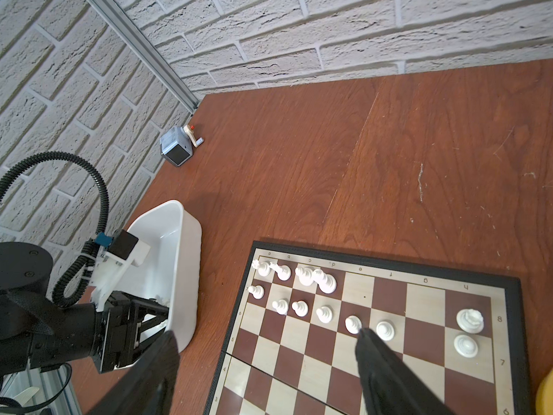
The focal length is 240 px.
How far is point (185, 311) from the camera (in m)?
0.351
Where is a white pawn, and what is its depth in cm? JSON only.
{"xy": [300, 307], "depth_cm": 27.6}
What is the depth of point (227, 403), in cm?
28.6
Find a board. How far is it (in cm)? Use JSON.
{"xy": [286, 376], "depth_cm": 26.6}
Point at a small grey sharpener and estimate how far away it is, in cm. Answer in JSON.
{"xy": [175, 143], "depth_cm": 57.2}
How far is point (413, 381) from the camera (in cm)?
6.7
